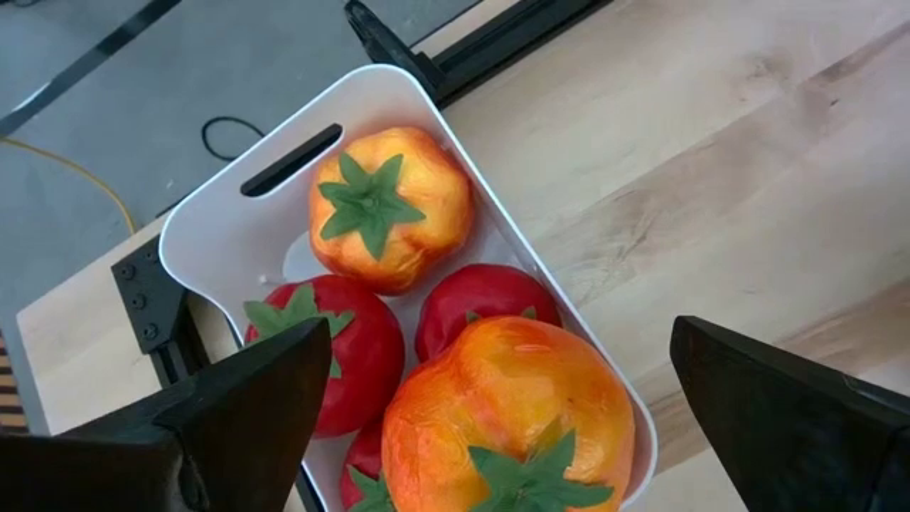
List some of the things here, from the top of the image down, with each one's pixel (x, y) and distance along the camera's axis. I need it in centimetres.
orange tomato: [394, 204], 19.5 cm
white plastic bin: [225, 246], 22.7 cm
red tomato: [479, 289], 18.7 cm
red tomato: [368, 353], 18.6 cm
orange tomato: [508, 386], 12.9 cm
red tomato: [364, 452], 19.3 cm

